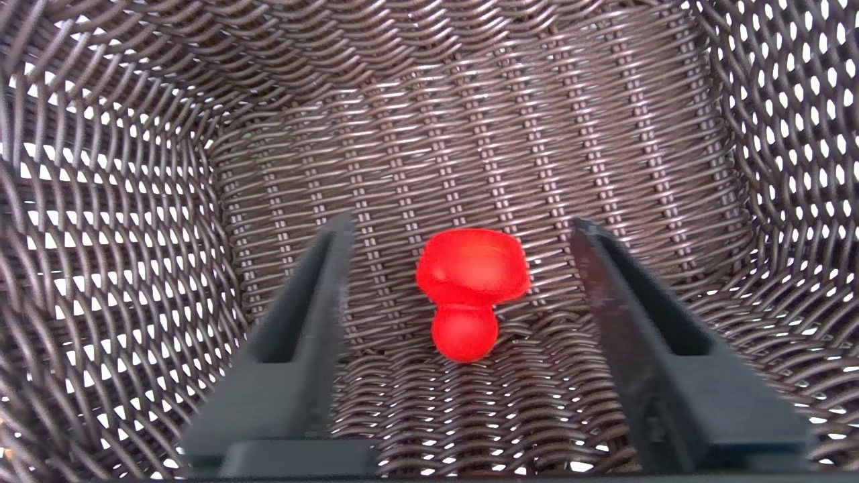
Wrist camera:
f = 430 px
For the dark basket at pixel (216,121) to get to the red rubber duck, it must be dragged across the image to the right.
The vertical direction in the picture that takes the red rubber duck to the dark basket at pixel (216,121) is up.
